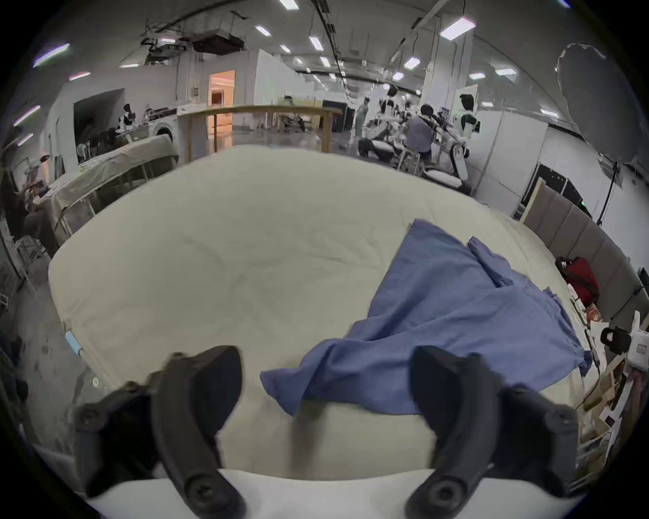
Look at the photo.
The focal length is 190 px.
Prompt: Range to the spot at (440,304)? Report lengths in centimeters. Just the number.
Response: 24.1

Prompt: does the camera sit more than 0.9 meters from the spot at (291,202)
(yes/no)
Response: no

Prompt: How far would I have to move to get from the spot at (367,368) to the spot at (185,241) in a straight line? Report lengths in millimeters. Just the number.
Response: 335

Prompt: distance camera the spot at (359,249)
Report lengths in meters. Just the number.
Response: 0.324

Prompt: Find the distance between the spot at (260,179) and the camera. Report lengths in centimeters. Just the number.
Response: 54.2

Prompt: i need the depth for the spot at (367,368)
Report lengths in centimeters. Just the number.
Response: 16.0

